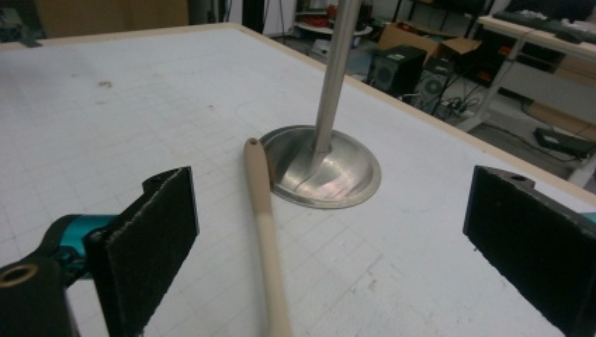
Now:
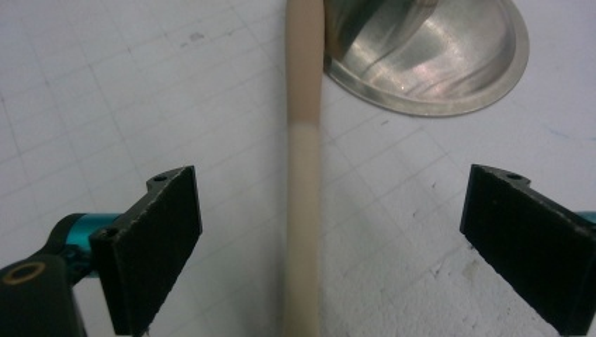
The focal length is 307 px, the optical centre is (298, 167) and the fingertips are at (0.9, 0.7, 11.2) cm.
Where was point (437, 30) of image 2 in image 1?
[332, 164]
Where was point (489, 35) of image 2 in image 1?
[361, 166]
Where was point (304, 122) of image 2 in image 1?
[264, 214]
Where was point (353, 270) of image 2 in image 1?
[305, 295]
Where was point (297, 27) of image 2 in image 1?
[252, 166]
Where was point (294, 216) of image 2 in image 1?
[265, 264]
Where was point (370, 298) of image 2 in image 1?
[317, 310]
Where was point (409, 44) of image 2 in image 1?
[318, 172]
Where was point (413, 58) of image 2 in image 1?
[322, 180]
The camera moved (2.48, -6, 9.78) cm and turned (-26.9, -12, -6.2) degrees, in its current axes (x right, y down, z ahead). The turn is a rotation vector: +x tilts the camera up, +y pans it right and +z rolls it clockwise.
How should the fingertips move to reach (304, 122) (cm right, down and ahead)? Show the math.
In image 1: (264, 214)
Lens distortion: small
With the camera's turn undone = (264, 214) rotated by (26.9, 12, 6.2) degrees = (333, 65)
Parallax in y = 65 - 122 = -57 px
Pixels from centre = 65 - 167 = -102 px
Depth = (focal length * move down - pixels from centre * move ahead) / parallax = (307 * (-6) - (-102) * 9.78) / (-57) = (-1842 - (-997.56)) / (-57) = -844.44 / (-57) = 14.8 cm
Right of the camera = (x - centre x) * depth / focal length = (304 - 298) * 14.8 / 307 = 0.3 cm
Down from the camera = (y - centre y) * depth / focal length = (122 - 167) * 14.8 / 307 = -2.2 cm
Offset = (right, down, depth) - fingertips = (0.3, -2.2, 14.8) - (0.9, 0.7, 11.2) = (-0.6, -2.9, 3.6) cm
Between the fingers? no
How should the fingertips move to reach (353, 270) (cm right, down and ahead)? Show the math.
In image 1: (305, 295)
Lens distortion: small
With the camera's turn undone = (305, 295) rotated by (26.9, 12, 6.2) degrees = (363, 148)
Parallax in y = 148 - 270 = -122 px
Pixels from centre = 148 - 167 = -19 px
Depth = (focal length * move down - pixels from centre * move ahead) / parallax = (307 * (-6) - (-19) * 9.78) / (-122) = (-1842 - (-185.82)) / (-122) = -1656.18 / (-122) = 13.6 cm
Right of the camera = (x - centre x) * depth / focal length = (353 - 298) * 13.6 / 307 = 2.4 cm
Down from the camera = (y - centre y) * depth / focal length = (270 - 167) * 13.6 / 307 = 4.6 cm
Offset = (right, down, depth) - fingertips = (2.4, 4.6, 13.6) - (0.9, 0.7, 11.2) = (1.5, 3.9, 2.4) cm
Between the fingers? no
